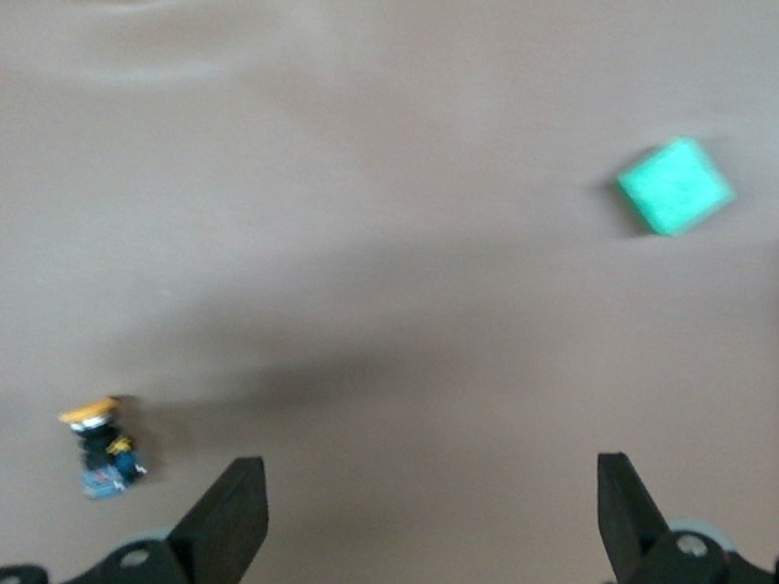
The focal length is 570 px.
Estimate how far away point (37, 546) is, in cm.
51.5
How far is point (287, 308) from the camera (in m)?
0.462
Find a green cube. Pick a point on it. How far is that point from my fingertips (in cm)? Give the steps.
Where the fingertips would meet: pixel (431, 462), depth ≈ 16.4 cm
Green cube: pixel (674, 188), depth ≈ 36.7 cm
Ahead = object depth - fingertip depth = 36.7 - 16.4 = 20.3 cm
Right of the fingertips ≈ 14.5 cm
Down from the fingertips ≈ -10.5 cm
Total distance = sqrt(ahead^2 + right^2 + down^2) = sqrt(20.3^2 + 14.5^2 + (-10.5)^2) = 27.1 cm
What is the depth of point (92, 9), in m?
0.463
